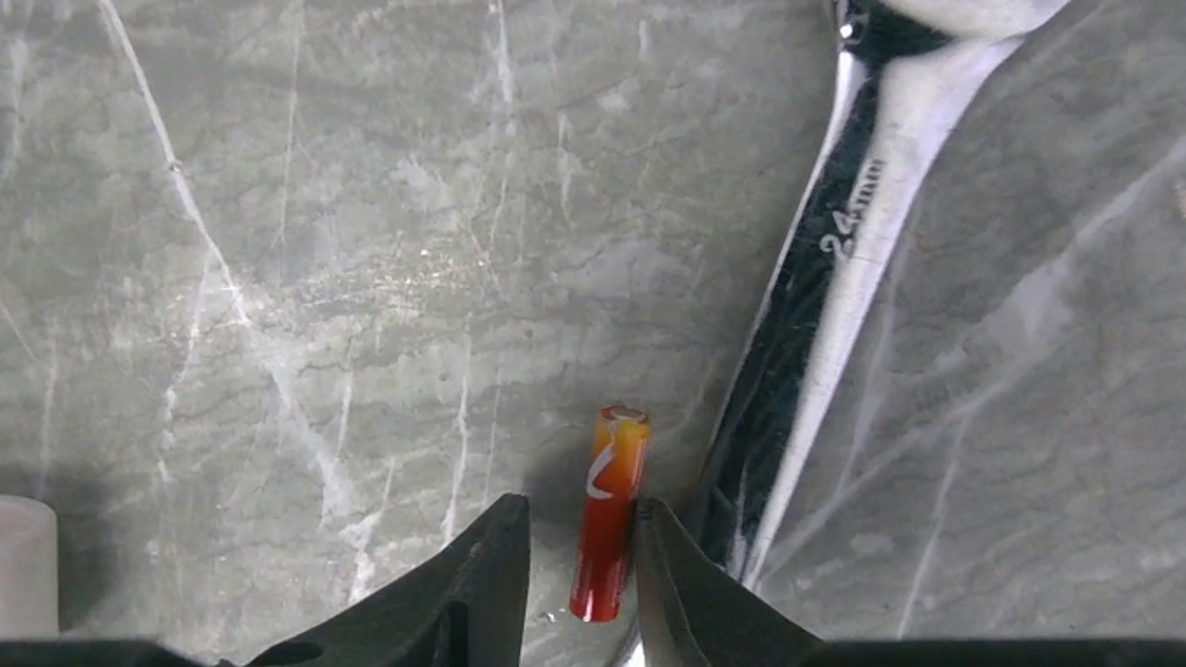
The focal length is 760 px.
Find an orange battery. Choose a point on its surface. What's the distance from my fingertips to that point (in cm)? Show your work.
Where the fingertips would meet: at (578, 509), depth ≈ 14.9 cm
Orange battery: at (622, 433), depth ≈ 14.4 cm
Forward = object depth - fingertip depth = 14.4 - 14.9 = -0.5 cm
Right of the fingertips ≈ 0.9 cm
Down from the fingertips ≈ -1.5 cm
Total distance = √(forward² + right² + down²) = √((-0.5)² + 0.9² + (-1.5)²) = 1.8 cm
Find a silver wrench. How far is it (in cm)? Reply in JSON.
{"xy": [919, 46], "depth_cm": 12.4}
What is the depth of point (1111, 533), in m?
0.153
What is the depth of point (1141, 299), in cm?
14.1
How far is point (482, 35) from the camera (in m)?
0.132
